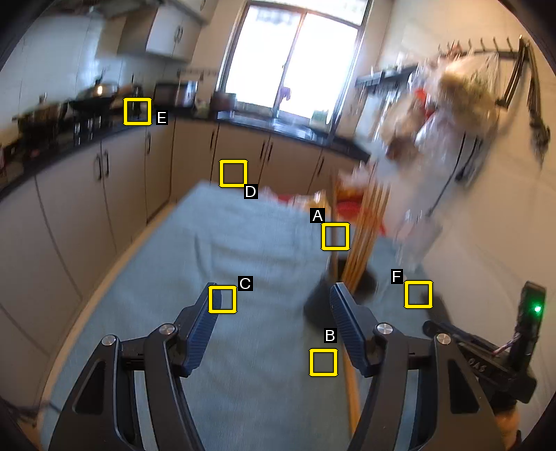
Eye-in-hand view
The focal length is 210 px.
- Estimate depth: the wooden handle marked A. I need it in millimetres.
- About 266 millimeters.
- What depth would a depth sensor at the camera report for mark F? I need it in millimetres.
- About 440 millimeters.
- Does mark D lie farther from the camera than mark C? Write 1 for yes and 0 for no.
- 1
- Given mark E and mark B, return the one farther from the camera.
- Mark E.
